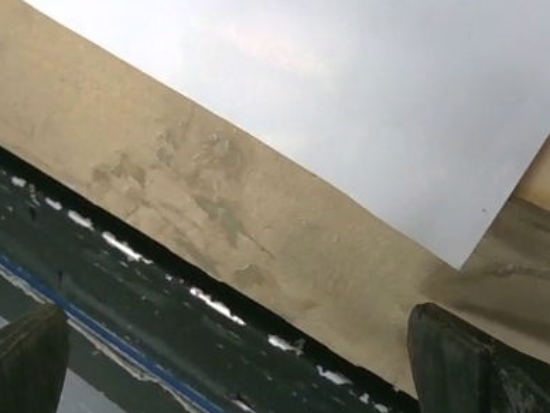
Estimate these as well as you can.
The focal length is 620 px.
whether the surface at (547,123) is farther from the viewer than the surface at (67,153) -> no
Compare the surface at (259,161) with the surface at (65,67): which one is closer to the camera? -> the surface at (259,161)
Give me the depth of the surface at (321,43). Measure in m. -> 0.129 m
